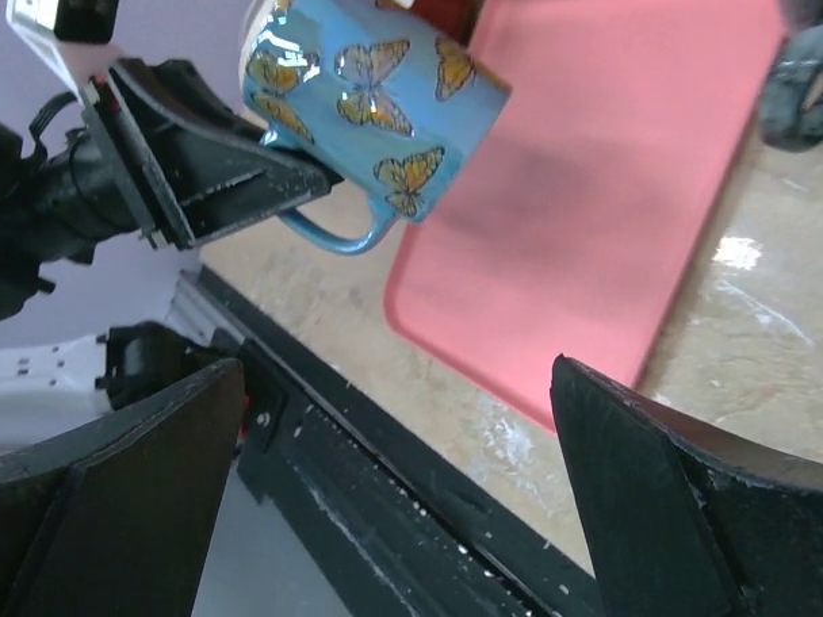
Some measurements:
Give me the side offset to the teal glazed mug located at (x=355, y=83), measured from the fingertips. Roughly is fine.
2 cm to the left.
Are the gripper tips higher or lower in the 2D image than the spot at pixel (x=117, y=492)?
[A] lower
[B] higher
B
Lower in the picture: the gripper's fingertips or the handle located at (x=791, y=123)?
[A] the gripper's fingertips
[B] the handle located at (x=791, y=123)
A
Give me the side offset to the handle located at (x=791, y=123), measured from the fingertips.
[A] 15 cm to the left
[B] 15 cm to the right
B
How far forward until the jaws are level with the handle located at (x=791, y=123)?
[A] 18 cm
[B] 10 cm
B
